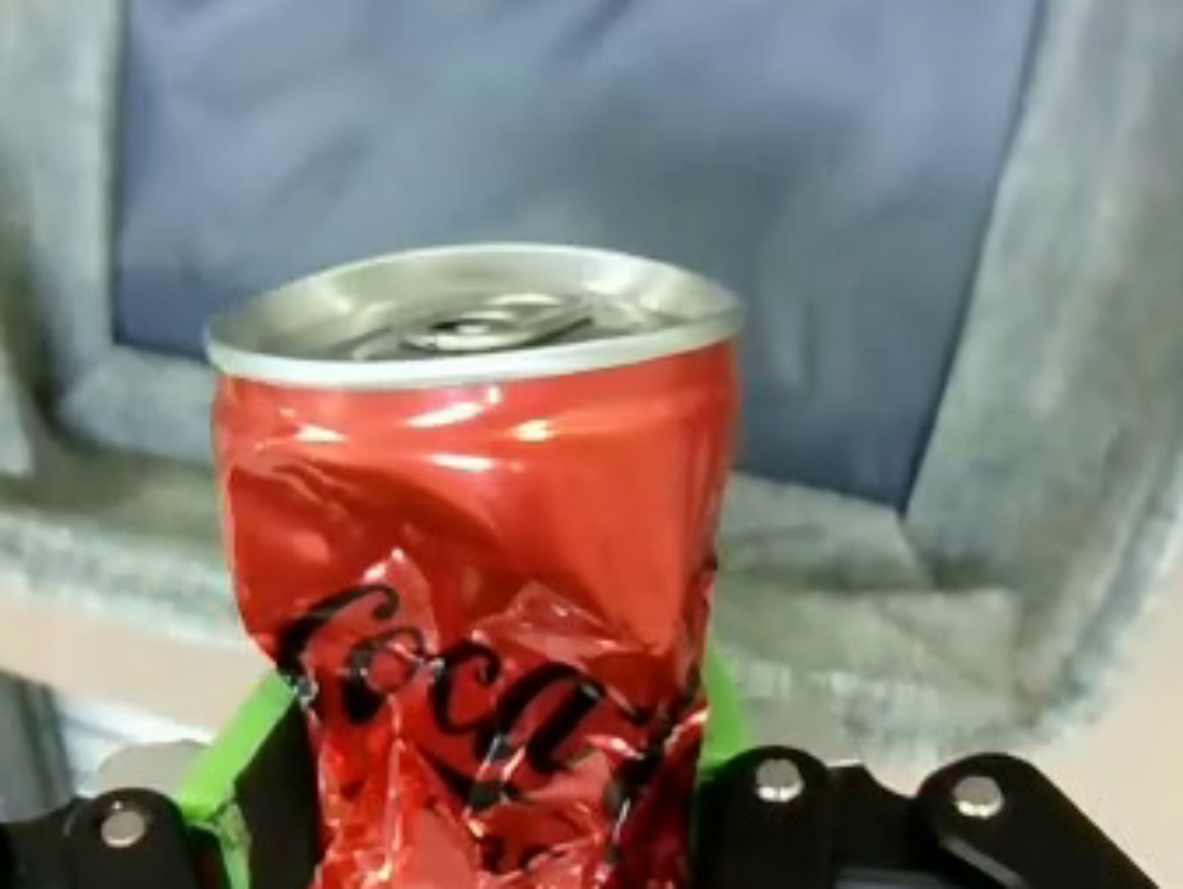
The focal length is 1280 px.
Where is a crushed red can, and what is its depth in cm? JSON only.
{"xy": [477, 439], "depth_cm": 12.5}
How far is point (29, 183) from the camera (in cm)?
30.7
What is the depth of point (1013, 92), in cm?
26.4
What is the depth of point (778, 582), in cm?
29.4
